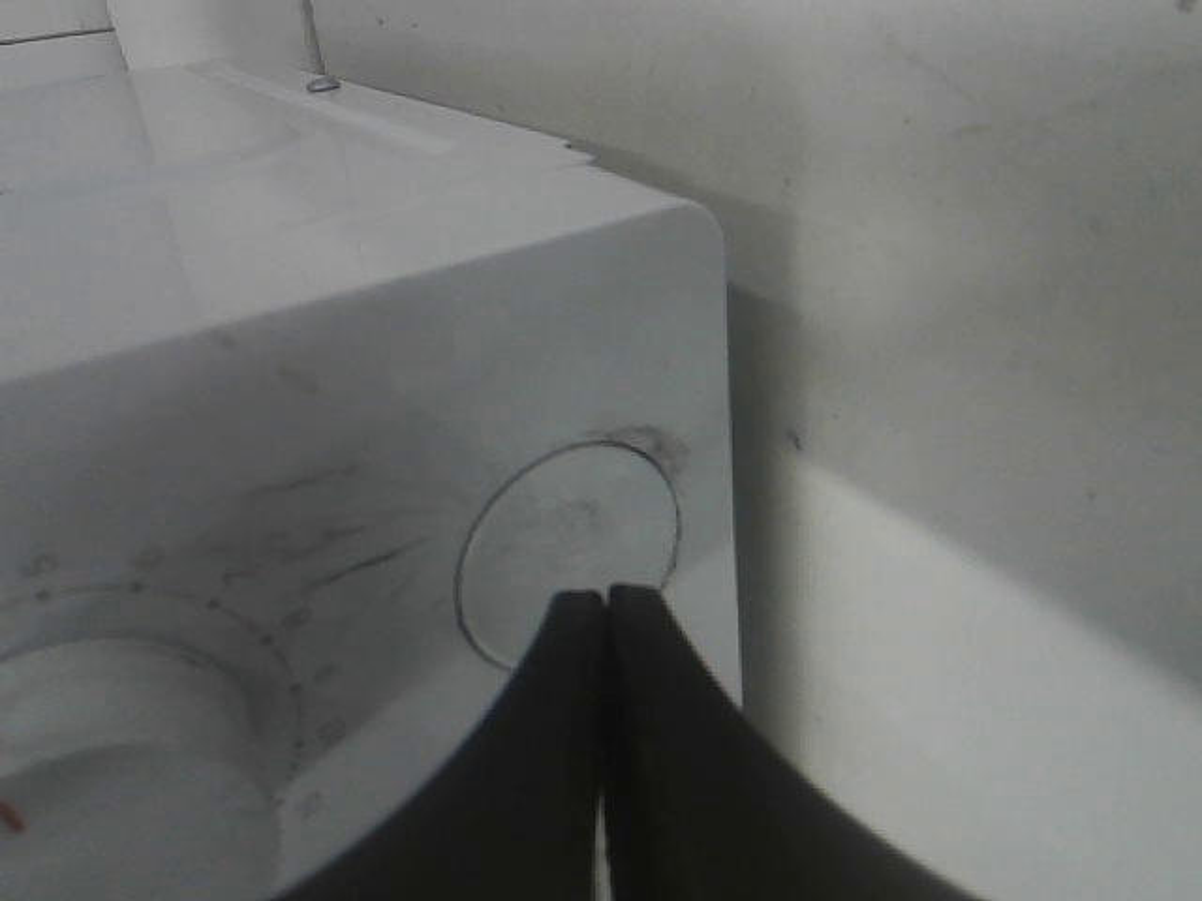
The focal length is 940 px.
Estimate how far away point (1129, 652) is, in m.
0.113
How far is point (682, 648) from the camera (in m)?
0.099
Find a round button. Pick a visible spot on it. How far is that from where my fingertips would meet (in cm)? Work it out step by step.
Where the fingertips would meet: pixel (602, 659), depth ≈ 12.0 cm
Round button: pixel (547, 535), depth ≈ 12.8 cm
Forward = object depth - fingertip depth = 12.8 - 12.0 = 0.8 cm
Right of the fingertips ≈ -0.8 cm
Down from the fingertips ≈ -1.5 cm
Distance = √(forward² + right² + down²) = √(0.8² + (-0.8)² + (-1.5)²) = 1.9 cm
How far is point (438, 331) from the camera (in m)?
0.110
